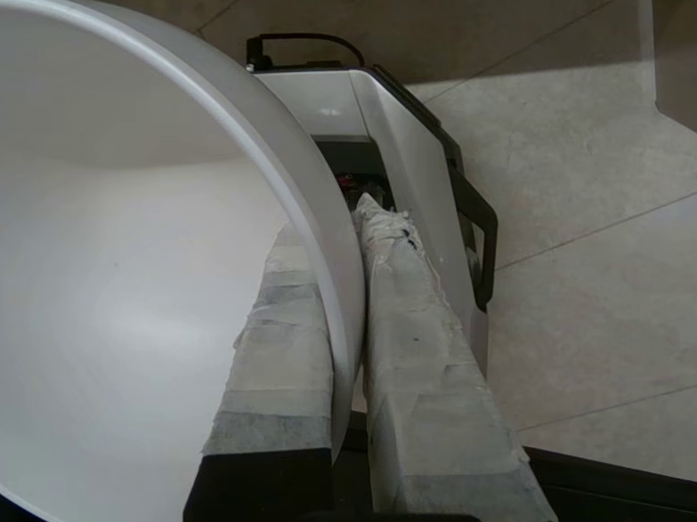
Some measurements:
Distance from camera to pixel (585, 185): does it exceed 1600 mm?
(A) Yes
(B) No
(B)
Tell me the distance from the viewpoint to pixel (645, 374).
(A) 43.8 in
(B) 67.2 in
(A)
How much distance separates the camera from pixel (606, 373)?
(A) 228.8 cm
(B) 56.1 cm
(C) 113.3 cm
(C)
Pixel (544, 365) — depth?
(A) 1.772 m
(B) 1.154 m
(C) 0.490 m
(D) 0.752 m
(B)
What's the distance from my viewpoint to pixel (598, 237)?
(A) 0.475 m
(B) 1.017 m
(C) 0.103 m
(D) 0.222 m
(B)
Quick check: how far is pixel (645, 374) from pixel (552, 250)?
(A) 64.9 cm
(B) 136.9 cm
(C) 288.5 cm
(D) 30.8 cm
(D)
